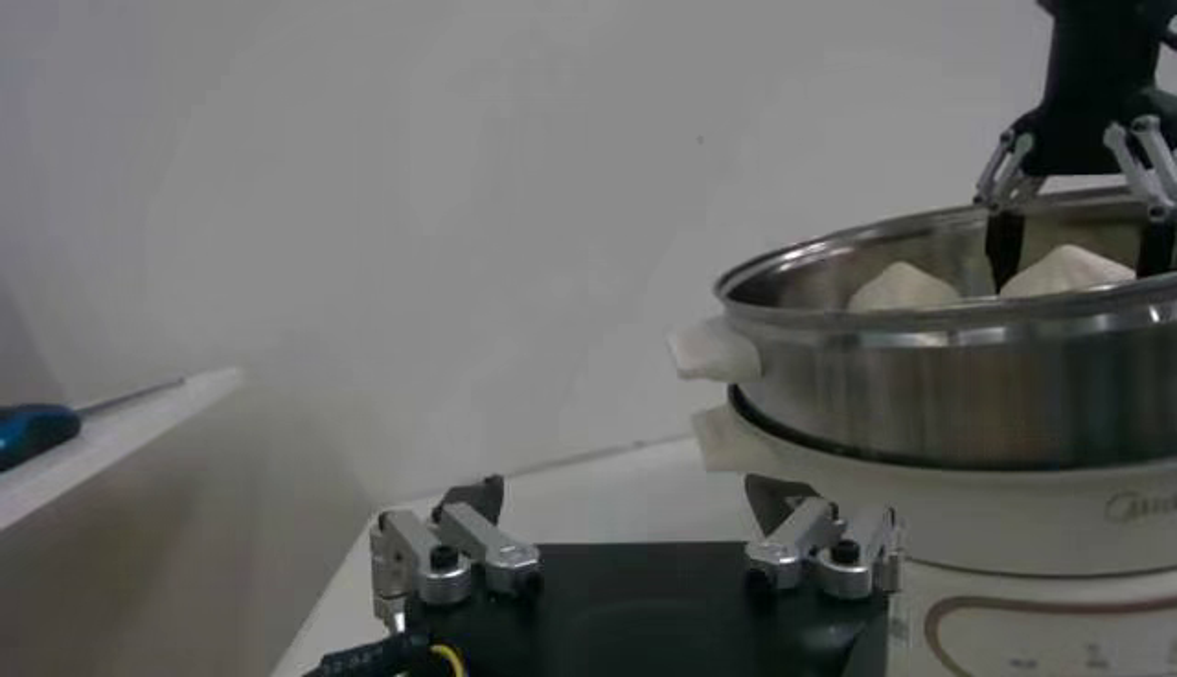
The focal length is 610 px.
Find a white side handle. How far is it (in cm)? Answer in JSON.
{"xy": [718, 355], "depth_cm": 34.1}
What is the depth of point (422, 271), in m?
0.67
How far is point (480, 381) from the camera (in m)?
0.70
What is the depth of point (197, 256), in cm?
66.4
